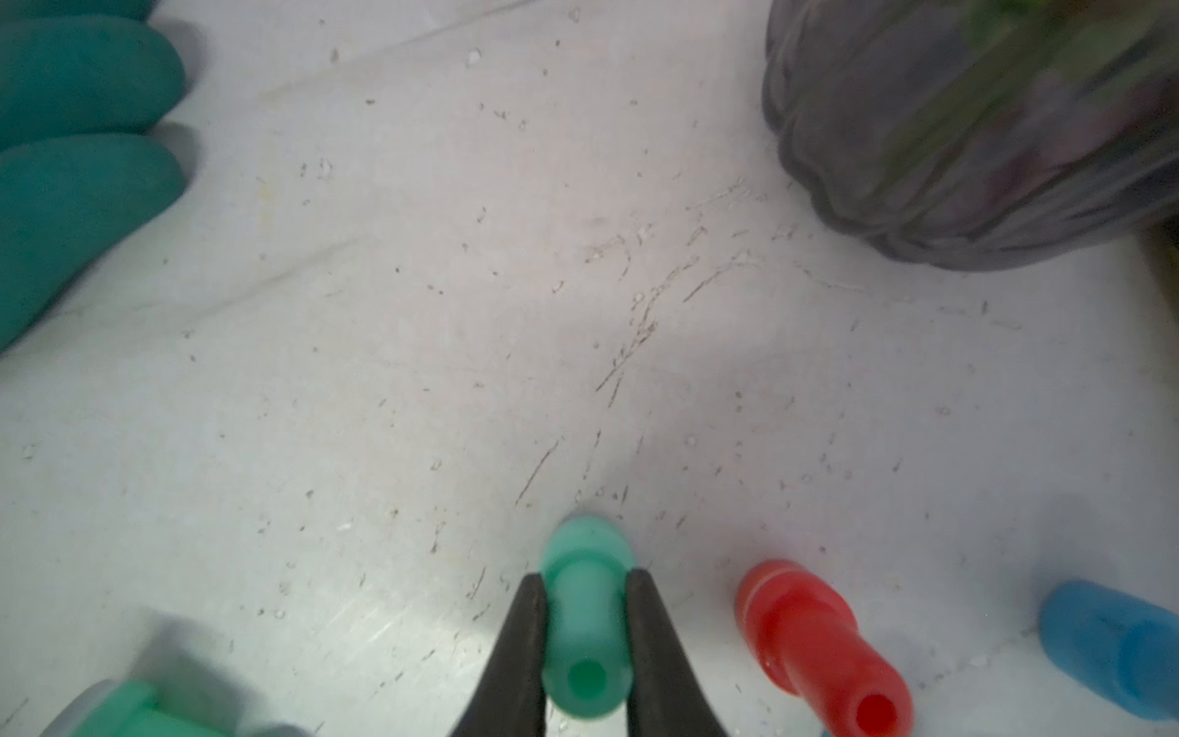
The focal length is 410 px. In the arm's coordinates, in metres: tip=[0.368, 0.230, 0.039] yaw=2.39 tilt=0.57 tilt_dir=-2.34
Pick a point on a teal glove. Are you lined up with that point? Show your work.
Teal glove: pixel (100, 193)
Spot straight below the gripper: (585, 594)
Error right in the image ≈ -0.126 m
Error up in the image ≈ 0.089 m
Image right, in the arm's axes = (cos(yaw), sin(yaw)) = (cos(2.39), sin(2.39)) = (-0.731, 0.683)
Image up, in the arm's axes = (-sin(yaw), cos(yaw)) = (-0.683, -0.731)
Move = error right * image right + error up * image up = -0.126 * (-0.731, 0.683) + 0.089 * (-0.683, -0.731) = (0.031, -0.151) m
Target = tip + move = (0.368, 0.230) + (0.031, -0.151) = (0.399, 0.079) m
Length of the move = sqrt(0.031^2 + (-0.151)^2) = 0.154 m
Lined up (within 0.02 m)? 0.154 >= 0.02, so no
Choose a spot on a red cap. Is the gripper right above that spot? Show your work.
Red cap: pixel (796, 620)
Spot straight below the gripper: (585, 594)
Error right in the image ≈ 0.050 m
Error up in the image ≈ -0.007 m
Image right, in the arm's axes = (cos(yaw), sin(yaw)) = (cos(2.39), sin(2.39)) = (-0.731, 0.683)
Image up, in the arm's axes = (-sin(yaw), cos(yaw)) = (-0.683, -0.731)
Move = error right * image right + error up * image up = 0.050 * (-0.731, 0.683) + (-0.007) * (-0.683, -0.731) = (-0.032, 0.039) m
Target = tip + move = (0.368, 0.230) + (-0.032, 0.039) = (0.336, 0.269) m
Length of the move = sqrt((-0.032)^2 + 0.039^2) = 0.050 m
Lined up (within 0.02 m)? 0.050 >= 0.02, so no
